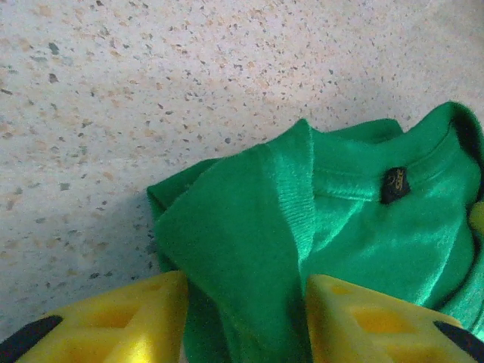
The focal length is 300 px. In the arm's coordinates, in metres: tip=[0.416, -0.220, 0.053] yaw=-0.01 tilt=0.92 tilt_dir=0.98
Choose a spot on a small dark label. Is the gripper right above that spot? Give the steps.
Small dark label: at (394, 184)
Where the gripper would land: (245, 289)
Offset right in the image ≈ 0.084 m
Offset up in the image ≈ 0.045 m
Image right, in the arm's axes = (cos(yaw), sin(yaw)) = (cos(-0.01), sin(-0.01)) = (1.000, -0.010)
Image up, in the arm's axes = (-sin(yaw), cos(yaw)) = (0.010, 1.000)
Move = offset right · image right + offset up · image up = 0.084 · (1.000, -0.010) + 0.045 · (0.010, 1.000) = (0.084, 0.044) m
New position = tip + move = (0.416, -0.220) + (0.084, 0.044) = (0.500, -0.176) m
Length of the move = √(0.084² + 0.044²) = 0.095 m
Lined up (within 0.02 m)? 0.095 ≥ 0.02, so no
